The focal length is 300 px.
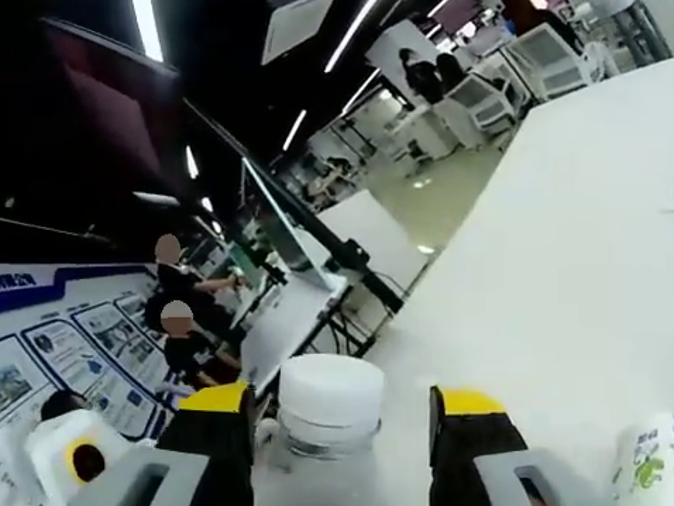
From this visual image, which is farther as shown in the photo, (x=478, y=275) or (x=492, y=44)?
(x=492, y=44)

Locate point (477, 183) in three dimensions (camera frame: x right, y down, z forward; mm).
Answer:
(1309, -650, 2510)

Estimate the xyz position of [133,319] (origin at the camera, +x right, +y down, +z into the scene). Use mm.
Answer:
(-2448, 787, 2895)

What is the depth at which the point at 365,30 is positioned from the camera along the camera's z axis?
167.34 inches

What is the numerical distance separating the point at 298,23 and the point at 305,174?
8.983ft

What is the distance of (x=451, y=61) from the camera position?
205.4 cm

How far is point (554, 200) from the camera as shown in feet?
1.360

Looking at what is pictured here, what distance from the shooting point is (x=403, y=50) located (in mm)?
2704

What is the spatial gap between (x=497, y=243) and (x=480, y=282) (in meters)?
0.093

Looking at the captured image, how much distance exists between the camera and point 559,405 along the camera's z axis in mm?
200

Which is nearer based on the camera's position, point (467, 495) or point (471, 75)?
point (467, 495)

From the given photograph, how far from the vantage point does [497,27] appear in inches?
83.55

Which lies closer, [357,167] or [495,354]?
[495,354]

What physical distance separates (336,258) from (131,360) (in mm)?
2680

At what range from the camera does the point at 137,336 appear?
2.657m

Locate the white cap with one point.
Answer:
(327,400)

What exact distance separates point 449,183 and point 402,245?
4.636 ft

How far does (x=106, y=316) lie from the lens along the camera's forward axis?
7.764ft

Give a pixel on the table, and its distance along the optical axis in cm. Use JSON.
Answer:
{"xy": [580, 240], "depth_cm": 31.6}
